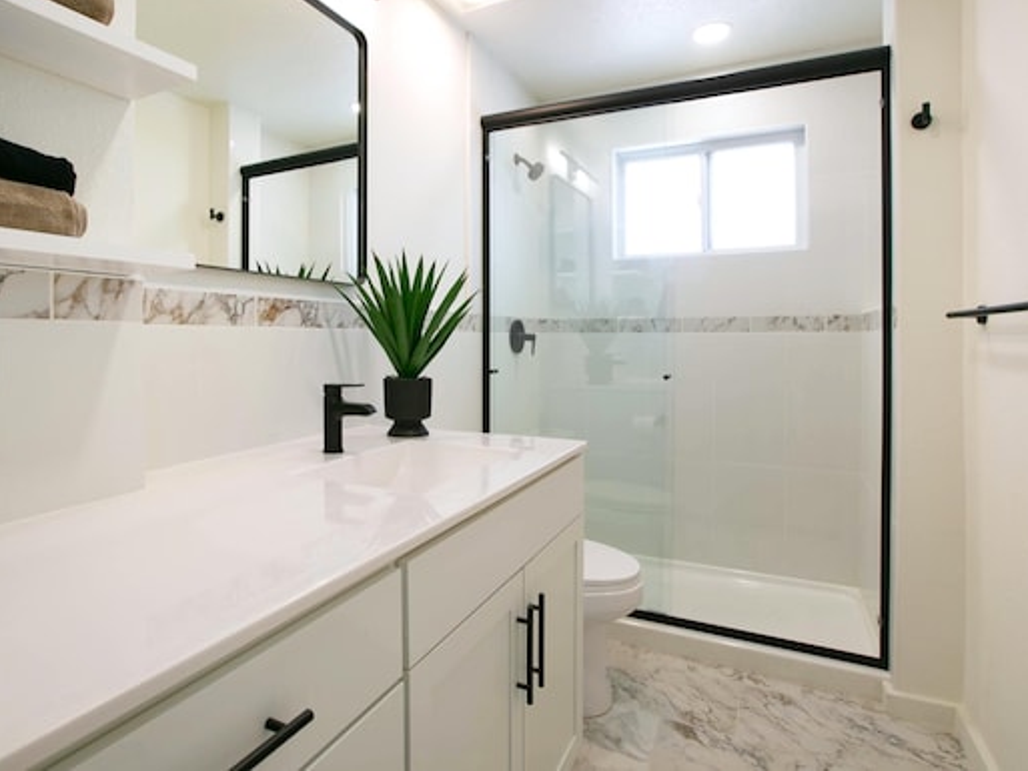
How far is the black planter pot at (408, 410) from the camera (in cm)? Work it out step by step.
Opposite edges: (408, 377), (408, 438)
Actual span ≈ 16.1 cm
Span in the image = 438 - 377 = 61 px
Focal length ≈ 570 px
Distance from the camera = focal length · actual span / span in the image = 570 · 16.1 / 61 = 150.4 cm
